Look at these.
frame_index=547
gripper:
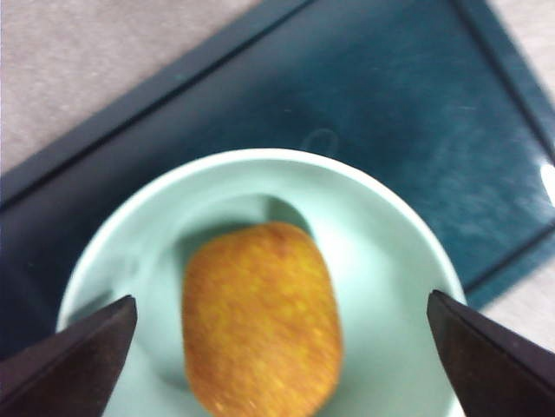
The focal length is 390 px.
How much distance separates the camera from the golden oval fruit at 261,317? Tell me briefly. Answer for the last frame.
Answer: Roughly 125 millimeters from the viewpoint.
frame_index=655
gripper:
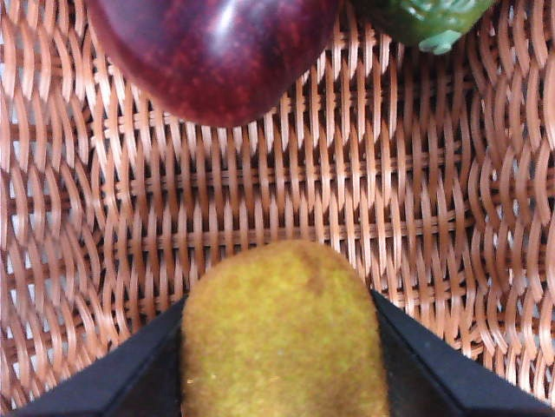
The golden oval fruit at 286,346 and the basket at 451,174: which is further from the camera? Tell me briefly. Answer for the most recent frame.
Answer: The basket, I'd say.
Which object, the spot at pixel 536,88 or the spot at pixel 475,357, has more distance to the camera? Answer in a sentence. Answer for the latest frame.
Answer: It would be the spot at pixel 475,357.
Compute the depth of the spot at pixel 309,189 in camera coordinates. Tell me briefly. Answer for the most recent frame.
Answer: 135 millimeters from the camera.
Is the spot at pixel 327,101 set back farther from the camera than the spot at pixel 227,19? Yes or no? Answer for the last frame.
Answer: Yes
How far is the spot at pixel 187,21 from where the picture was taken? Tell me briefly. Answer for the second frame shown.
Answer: About 81 millimeters from the camera.
